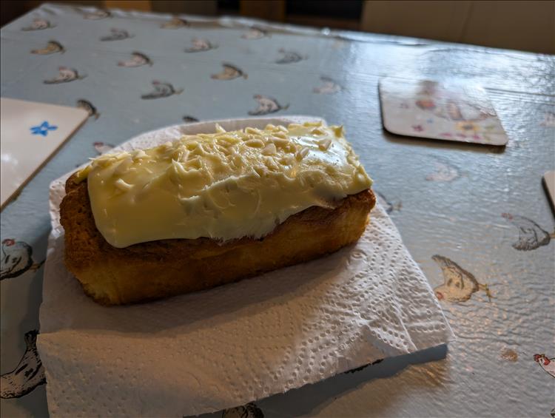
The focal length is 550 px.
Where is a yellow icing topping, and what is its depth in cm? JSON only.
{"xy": [220, 183], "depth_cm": 26.2}
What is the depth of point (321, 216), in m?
0.280
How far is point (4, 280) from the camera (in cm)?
28.9
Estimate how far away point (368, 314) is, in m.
0.263
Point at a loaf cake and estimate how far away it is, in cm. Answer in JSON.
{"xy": [211, 209], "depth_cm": 25.7}
